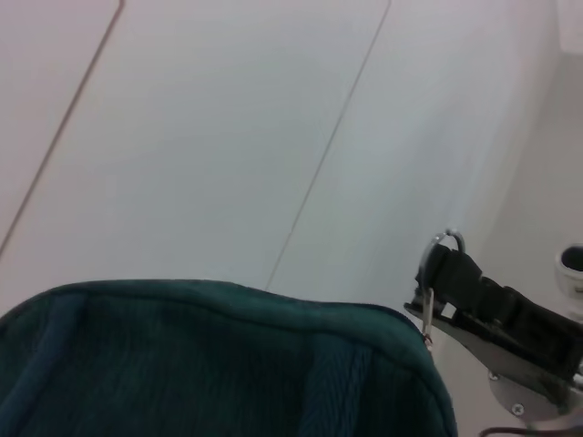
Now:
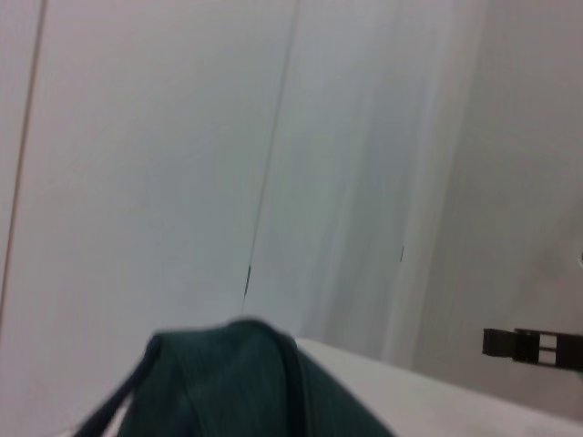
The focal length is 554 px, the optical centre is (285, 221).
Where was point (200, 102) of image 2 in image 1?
[252, 127]
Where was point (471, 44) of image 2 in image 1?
[508, 178]
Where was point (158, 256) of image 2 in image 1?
[167, 270]
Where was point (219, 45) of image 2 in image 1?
[284, 80]
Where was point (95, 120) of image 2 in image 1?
[149, 103]
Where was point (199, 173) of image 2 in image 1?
[232, 198]
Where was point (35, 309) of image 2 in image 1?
[26, 278]
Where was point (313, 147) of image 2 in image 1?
[345, 218]
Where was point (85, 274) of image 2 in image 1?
[88, 259]
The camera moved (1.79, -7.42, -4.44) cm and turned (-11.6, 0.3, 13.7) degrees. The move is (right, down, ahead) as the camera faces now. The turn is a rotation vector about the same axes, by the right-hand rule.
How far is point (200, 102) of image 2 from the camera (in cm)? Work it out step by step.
Match in image 1: (252, 127)
Lens distortion: small
With the camera's turn undone = (252, 127) rotated by (11.6, -0.3, -13.7) degrees = (211, 19)
Disparity in y = 19 − 102 = -83 px
Pixels from centre = 19 − 221 = -202 px
Depth = (focal length × move down − pixels from centre × move ahead) / disparity = (554 × (-7.42) − (-202) × (-4.44)) / (-83) = (-4110.68 − 896.88) / (-83) = -5007.56 / (-83) = 60.3 cm
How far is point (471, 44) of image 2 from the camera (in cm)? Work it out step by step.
Match in image 1: (508, 178)
Lens distortion: small
With the camera's turn undone = (508, 178) rotated by (11.6, -0.3, -13.7) degrees = (484, 8)
Disparity in y = 8 − 44 = -36 px
Pixels from centre = 8 − 221 = -213 px
Depth = (focal length × move down − pixels from centre × move ahead) / disparity = (554 × (-7.42) − (-213) × (-4.44)) / (-36) = (-4110.68 − 945.72) / (-36) = -5056.4 / (-36) = 140.5 cm
